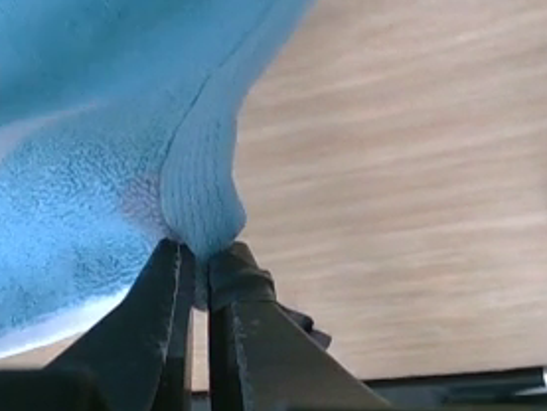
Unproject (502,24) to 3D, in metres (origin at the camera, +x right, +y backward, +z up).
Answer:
(0.061, -0.210, 0.049)

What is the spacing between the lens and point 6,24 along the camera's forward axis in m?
0.24

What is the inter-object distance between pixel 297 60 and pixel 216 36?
1.11 inches

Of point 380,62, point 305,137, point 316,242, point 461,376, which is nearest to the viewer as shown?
point 380,62

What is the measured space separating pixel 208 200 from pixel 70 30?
111 mm

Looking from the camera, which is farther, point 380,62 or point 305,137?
point 305,137

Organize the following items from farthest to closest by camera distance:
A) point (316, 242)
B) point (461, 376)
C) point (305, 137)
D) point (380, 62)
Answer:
point (461, 376) > point (316, 242) > point (305, 137) > point (380, 62)

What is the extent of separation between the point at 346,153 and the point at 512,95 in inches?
2.08

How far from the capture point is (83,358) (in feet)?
0.29

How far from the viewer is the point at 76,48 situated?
234 mm

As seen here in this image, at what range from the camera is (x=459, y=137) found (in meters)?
0.23

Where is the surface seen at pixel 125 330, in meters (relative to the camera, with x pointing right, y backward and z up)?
(-0.019, -0.096, -0.015)

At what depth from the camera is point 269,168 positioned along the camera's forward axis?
257mm

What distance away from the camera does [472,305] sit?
27.7 centimetres

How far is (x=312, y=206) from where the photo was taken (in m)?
0.26

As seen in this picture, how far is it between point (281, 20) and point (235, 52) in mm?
15

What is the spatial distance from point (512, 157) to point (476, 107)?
0.067 feet

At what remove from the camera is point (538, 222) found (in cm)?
24.9

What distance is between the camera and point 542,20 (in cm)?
20.7

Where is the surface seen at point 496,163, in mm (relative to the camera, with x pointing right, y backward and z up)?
(67, -238, 13)

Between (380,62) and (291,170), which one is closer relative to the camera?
(380,62)

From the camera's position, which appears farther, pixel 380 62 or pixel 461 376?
pixel 461 376
